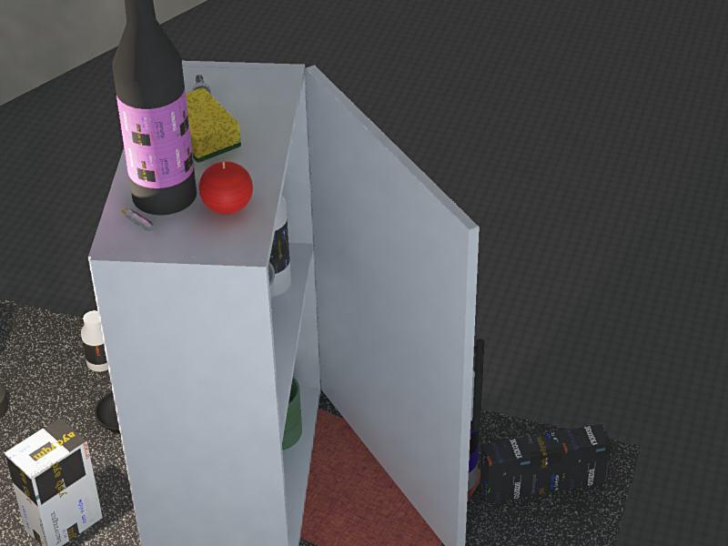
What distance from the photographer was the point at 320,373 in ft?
7.735

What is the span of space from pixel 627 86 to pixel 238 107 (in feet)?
9.204

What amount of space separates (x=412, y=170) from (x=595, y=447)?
586 millimetres

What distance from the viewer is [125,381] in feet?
5.999

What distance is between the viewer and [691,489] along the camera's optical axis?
3.371 m

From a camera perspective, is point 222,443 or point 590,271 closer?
point 222,443

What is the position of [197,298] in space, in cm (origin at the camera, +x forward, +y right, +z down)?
(172.7, -18.9, 2.8)

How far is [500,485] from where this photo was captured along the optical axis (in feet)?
7.176

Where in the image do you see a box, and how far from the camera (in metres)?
(544, 463), 2.176 metres

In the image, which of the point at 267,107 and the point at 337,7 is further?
the point at 337,7

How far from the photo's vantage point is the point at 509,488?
2.195 meters

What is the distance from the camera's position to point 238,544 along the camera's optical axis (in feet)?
6.631

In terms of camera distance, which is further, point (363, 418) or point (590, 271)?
point (590, 271)

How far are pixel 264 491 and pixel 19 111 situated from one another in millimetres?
2804

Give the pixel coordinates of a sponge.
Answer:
(210,126)

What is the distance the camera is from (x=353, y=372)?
7.308ft

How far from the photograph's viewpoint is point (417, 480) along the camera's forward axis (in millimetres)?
2155

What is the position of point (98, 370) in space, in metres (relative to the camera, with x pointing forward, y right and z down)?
(2.424, -0.424, 0.156)

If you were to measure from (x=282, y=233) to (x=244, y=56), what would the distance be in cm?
274.1
